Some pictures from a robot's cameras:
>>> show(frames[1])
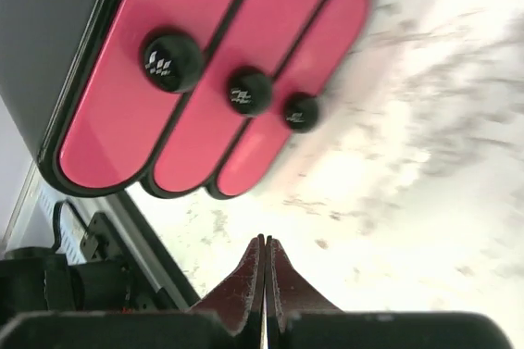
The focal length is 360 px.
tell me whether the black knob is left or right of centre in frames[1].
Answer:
left
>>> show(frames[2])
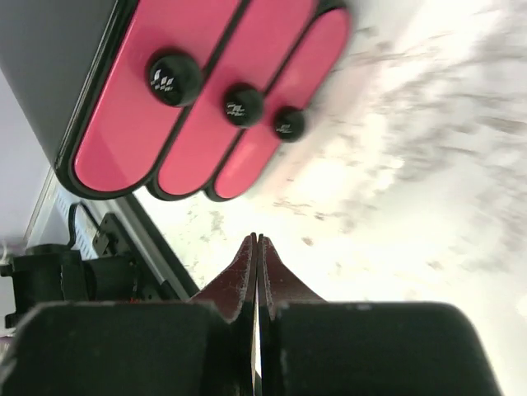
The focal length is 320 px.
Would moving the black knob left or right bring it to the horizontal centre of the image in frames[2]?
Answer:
right
